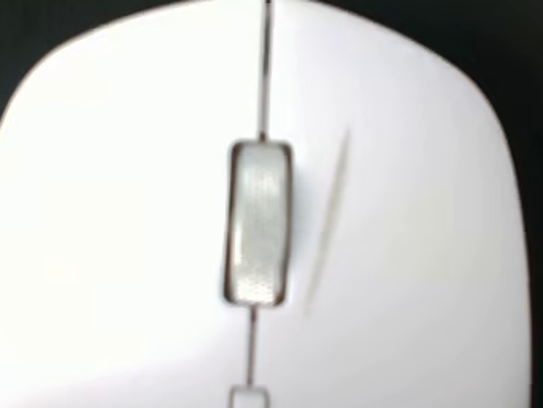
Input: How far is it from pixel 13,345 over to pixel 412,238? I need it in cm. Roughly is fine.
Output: 4
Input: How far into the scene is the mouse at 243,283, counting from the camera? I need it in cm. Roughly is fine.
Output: 9
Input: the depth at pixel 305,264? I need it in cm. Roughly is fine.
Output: 9
